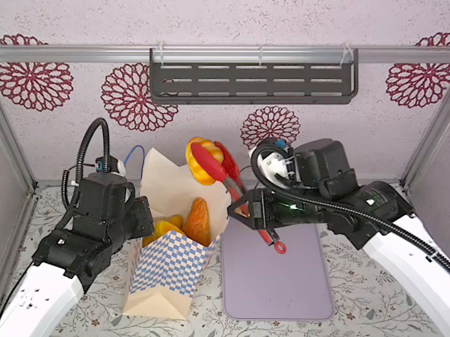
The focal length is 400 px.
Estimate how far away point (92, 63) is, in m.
0.99
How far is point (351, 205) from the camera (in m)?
0.49
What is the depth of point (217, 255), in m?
1.07
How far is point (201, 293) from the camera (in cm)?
99.7
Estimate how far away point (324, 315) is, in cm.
94.8
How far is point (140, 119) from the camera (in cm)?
111.5
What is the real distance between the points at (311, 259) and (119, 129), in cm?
64.2
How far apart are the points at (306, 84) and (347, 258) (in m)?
0.46
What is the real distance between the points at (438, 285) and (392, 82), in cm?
75.2
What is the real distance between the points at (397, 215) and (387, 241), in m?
0.04
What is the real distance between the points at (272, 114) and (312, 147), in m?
0.60
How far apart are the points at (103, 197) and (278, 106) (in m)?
0.70
